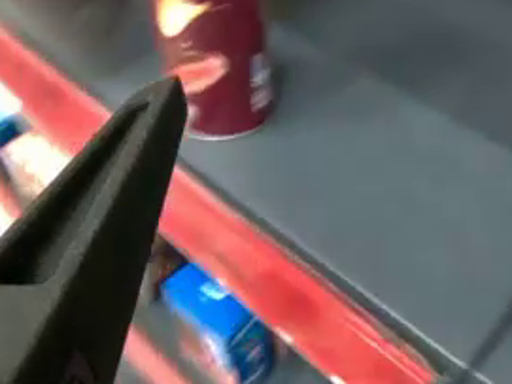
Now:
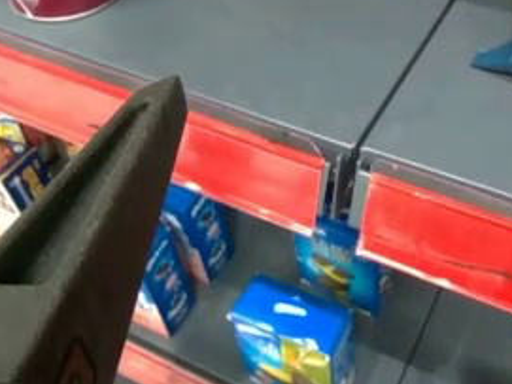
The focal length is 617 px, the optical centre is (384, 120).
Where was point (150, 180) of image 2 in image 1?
on the gripper
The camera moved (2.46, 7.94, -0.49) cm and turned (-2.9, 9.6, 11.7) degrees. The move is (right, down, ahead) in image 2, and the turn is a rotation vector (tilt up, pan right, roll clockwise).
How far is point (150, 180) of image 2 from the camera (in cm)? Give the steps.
Match in image 1: it moves with the camera, so can't triangulate
Depth by eye ~ 10.4 cm
